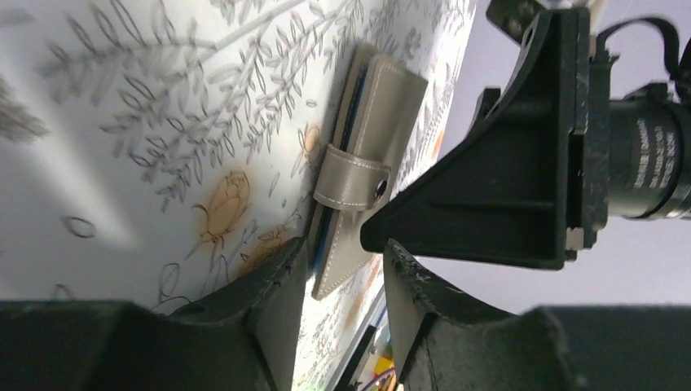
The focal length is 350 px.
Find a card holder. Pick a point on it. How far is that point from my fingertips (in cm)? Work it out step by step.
Where the fingertips would meet: at (341, 243), depth ≈ 14.9 cm
Card holder: at (383, 106), depth ≈ 14.0 cm
Ahead = object depth − fingertip depth = 14.0 − 14.9 = -0.9 cm
Right of the fingertips ≈ 1.7 cm
Down from the fingertips ≈ -5.6 cm
Distance = √(ahead² + right² + down²) = √((-0.9)² + 1.7² + (-5.6)²) = 5.9 cm
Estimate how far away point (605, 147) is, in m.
0.135
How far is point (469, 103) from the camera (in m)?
0.409
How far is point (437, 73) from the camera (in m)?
0.274
